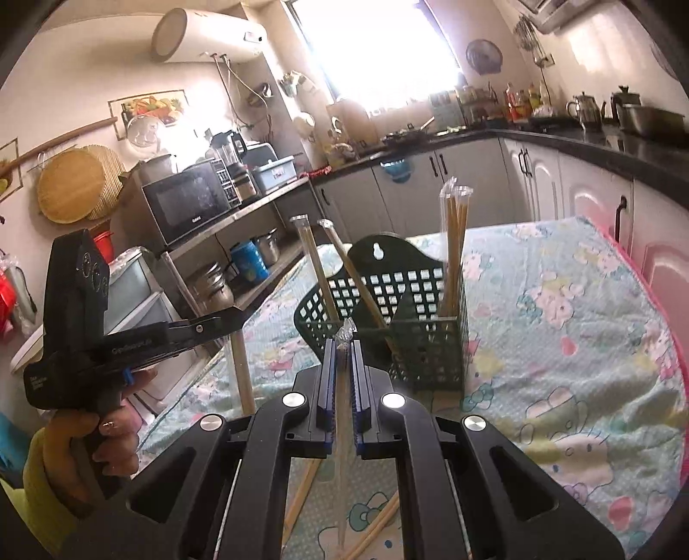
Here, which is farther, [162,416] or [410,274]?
[162,416]

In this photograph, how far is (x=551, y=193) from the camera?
2.237 ft

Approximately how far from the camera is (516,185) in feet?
3.813

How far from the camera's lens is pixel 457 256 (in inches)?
9.34

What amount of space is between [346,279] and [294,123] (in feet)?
6.403

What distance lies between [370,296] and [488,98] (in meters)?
2.010

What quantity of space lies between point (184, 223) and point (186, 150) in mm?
739

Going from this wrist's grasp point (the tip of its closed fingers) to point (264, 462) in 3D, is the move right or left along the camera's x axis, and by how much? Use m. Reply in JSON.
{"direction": "left", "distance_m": 0.020}

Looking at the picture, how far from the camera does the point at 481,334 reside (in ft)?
0.997

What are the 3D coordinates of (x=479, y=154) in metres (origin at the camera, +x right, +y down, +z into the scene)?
(0.807, -0.758, 1.263)

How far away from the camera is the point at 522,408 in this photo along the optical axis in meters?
0.195

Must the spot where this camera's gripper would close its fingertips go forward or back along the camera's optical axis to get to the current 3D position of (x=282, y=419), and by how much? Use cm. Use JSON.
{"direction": "back", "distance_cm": 6.0}

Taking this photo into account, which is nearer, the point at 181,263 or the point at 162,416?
the point at 162,416

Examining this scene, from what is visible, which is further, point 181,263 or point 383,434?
point 181,263

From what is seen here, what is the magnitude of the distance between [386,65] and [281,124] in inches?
40.21

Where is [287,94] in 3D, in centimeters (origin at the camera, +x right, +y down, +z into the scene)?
(-45.1, -154.7, 172.4)

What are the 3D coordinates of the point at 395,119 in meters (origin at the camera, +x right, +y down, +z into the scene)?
(0.425, -1.318, 1.804)

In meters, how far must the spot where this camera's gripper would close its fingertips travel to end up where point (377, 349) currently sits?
0.143

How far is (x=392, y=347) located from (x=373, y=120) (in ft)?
7.054

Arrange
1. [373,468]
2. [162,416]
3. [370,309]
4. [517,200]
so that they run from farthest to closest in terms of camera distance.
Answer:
[517,200], [162,416], [370,309], [373,468]

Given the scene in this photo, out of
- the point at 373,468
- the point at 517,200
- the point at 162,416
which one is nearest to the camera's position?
the point at 373,468

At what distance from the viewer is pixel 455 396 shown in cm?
24.7

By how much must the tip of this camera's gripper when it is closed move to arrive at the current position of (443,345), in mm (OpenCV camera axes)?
(90, 19, 93)

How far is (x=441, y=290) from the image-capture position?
268 millimetres

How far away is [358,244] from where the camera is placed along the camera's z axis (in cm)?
29.2

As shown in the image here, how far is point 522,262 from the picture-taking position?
0.387m

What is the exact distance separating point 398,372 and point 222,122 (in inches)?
77.79
